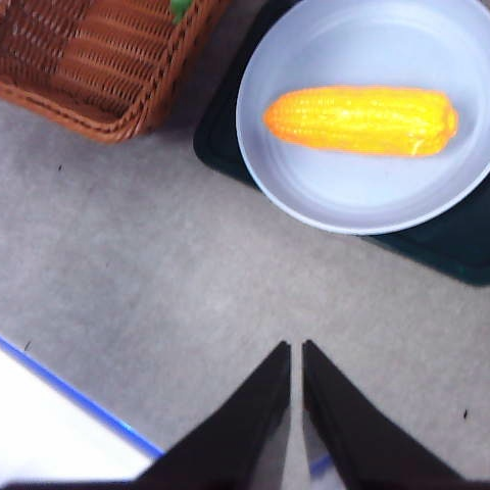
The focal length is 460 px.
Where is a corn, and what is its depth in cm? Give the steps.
Pixel: (362, 120)
Edge pixels: (262, 116), (456, 124)
Apparent size = √((456 − 262)² + (124 − 116)²) = 194 px
Physical size ≈ 13.7 cm
Distance = focal length × physical size / apparent size = 460 × 13.7 / 194 = 32.5 cm
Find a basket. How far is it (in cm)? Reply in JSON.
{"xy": [82, 61], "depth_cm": 43.1}
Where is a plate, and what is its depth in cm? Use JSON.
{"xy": [296, 61], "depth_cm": 36.9}
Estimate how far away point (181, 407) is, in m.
0.342
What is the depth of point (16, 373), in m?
0.382
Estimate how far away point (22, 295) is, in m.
0.398
